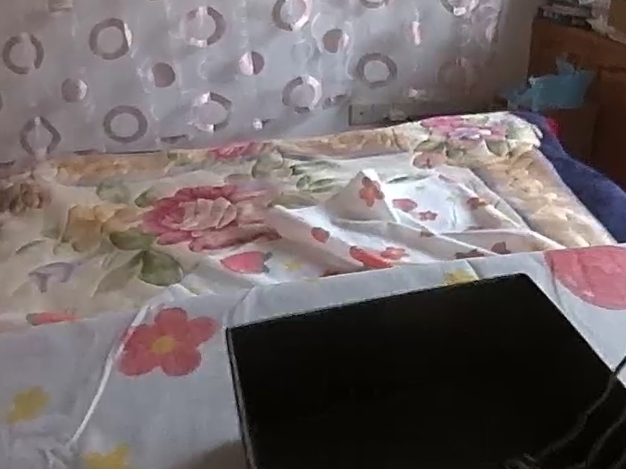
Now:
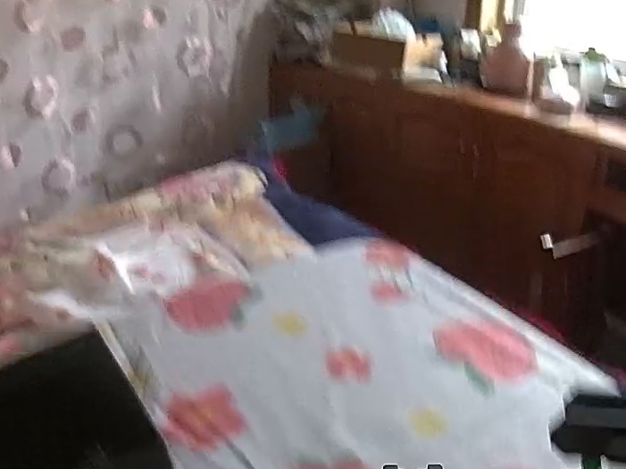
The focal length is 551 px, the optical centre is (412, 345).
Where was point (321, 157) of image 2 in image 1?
[586, 126]
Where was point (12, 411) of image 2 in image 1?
[377, 378]
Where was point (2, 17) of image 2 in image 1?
out of view
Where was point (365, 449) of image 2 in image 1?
out of view
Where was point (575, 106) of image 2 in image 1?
out of view
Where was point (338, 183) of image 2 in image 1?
[597, 155]
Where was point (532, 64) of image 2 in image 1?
out of view
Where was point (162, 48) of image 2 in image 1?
out of view
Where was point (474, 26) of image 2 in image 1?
out of view
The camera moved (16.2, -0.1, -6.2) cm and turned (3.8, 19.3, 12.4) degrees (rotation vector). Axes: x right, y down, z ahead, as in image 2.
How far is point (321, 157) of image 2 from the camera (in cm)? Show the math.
In image 1: (586, 126)
Lens distortion: too large to triangulate
Depth by eye ≈ 192.6 cm
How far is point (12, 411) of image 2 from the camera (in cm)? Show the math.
In image 1: (377, 378)
Lens distortion: too large to triangulate
Depth by eye ≈ 27.1 cm
